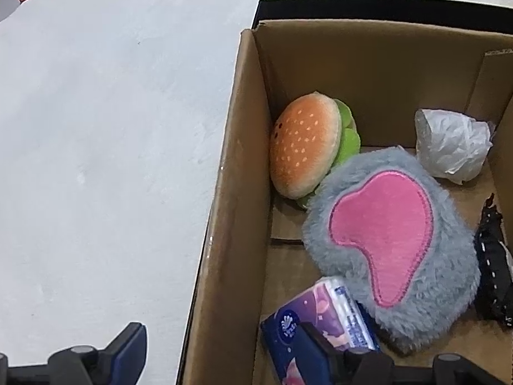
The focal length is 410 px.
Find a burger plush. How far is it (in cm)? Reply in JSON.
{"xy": [314, 133], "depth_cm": 20.2}
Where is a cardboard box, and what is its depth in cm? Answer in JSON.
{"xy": [388, 70], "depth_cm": 19.3}
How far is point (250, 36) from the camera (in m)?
0.185
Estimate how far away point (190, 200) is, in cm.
27.2
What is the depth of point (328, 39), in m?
0.185
